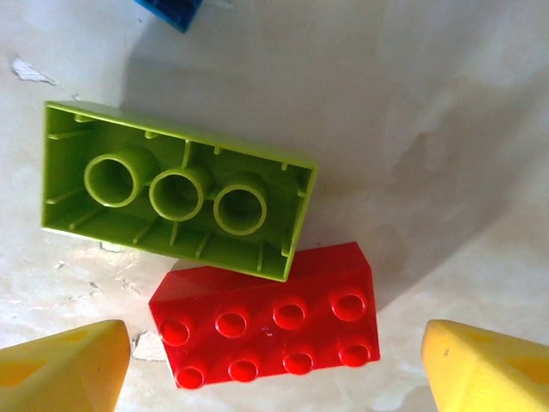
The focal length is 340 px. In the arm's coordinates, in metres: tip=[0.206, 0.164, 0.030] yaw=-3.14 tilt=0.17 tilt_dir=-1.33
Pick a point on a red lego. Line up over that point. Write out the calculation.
Red lego: pixel (267, 318)
Spot straight below the gripper: (277, 330)
Gap right in the picture ≈ -0.003 m
Gap up in the picture ≈ 0.003 m
Picture right, in the arm's axes = (cos(yaw), sin(yaw)) = (cos(-3.14), sin(-3.14)) = (-1.000, -0.002)
Picture up, in the arm's axes = (-sin(yaw), cos(yaw)) = (0.002, -1.000)
Move = gap right × picture right + gap up × picture up = -0.003 × (-1.000, -0.002) + 0.003 × (0.002, -1.000) = (0.003, -0.003) m
New position = tip + move = (0.206, 0.164) + (0.003, -0.003) = (0.209, 0.161) m
Length of the move = √(0.003² + (-0.003)²) = 0.004 m
Lined up to begin with (within 0.02 m)? 0.004 < 0.02, so yes
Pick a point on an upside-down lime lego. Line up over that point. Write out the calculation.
Upside-down lime lego: pixel (176, 190)
Spot straight below the gripper: (277, 330)
Gap right in the picture ≈ -0.028 m
Gap up in the picture ≈ 0.038 m
Picture right, in the arm's axes = (cos(yaw), sin(yaw)) = (cos(-3.14), sin(-3.14)) = (-1.000, -0.002)
Picture up, in the arm's axes = (-sin(yaw), cos(yaw)) = (0.002, -1.000)
Move = gap right × picture right + gap up × picture up = -0.028 × (-1.000, -0.002) + 0.038 × (0.002, -1.000) = (0.028, -0.038) m
New position = tip + move = (0.206, 0.164) + (0.028, -0.038) = (0.234, 0.126) m
Length of the move = √(0.028² + (-0.038)²) = 0.047 m
Lined up to begin with (within 0.02 m)? 0.047 ≥ 0.02, so no
